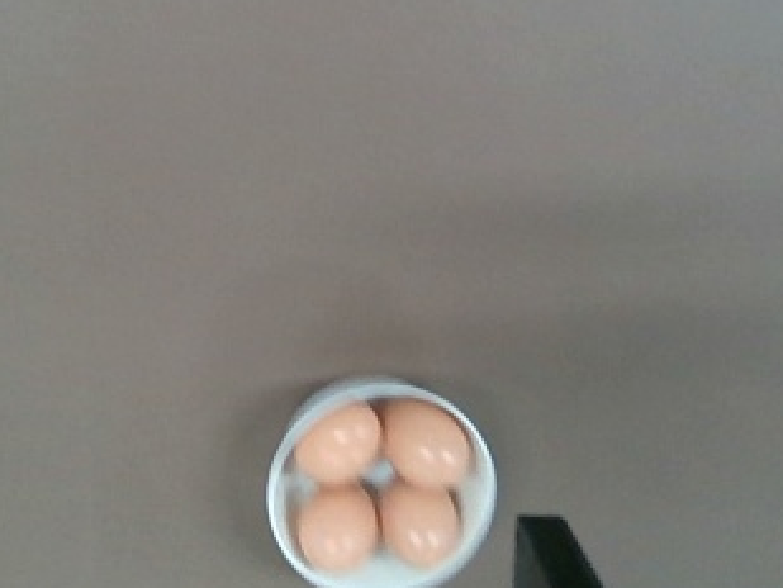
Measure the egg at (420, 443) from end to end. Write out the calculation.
Real size ≈ 4.4 cm
Edge pixels: (383, 443), (470, 443)
Size in the image = 470 - 383 = 87 px
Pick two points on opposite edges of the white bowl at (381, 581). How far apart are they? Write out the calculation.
Real size ≈ 11.5 cm
Edge pixels: (283, 444), (480, 543)
Size in the image = sqrt((480 - 283)^2 + (543 - 444)^2) = 220 px
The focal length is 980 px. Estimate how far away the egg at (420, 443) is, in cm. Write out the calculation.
Depth = focal length * real size / size in the image = 980 * 4.4 / 87 = 49.6 cm
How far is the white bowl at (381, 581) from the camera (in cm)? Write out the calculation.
Depth = focal length * real size / size in the image = 980 * 11.5 / 220 = 51.2 cm
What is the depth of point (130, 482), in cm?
53.6
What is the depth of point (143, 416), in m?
0.529
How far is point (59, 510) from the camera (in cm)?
53.5
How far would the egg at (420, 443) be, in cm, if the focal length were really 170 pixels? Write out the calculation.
Depth = focal length * real size / size in the image = 170 * 4.4 / 87 = 8.6 cm
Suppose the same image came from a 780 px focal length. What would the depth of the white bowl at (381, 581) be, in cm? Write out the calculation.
Depth = focal length * real size / size in the image = 780 * 11.5 / 220 = 40.8 cm
